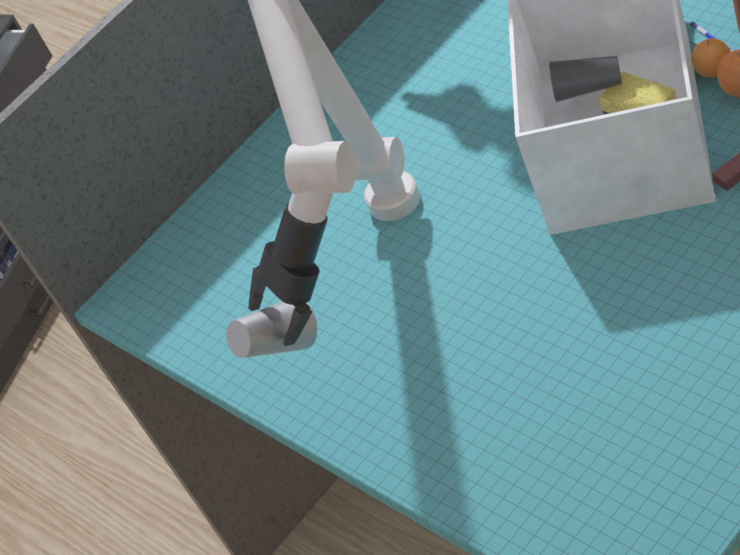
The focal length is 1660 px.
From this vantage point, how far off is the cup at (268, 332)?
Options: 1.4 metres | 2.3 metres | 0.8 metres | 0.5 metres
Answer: 2.3 metres
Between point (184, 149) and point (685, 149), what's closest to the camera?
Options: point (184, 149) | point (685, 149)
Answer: point (685, 149)
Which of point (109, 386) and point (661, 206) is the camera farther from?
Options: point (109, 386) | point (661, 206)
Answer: point (109, 386)
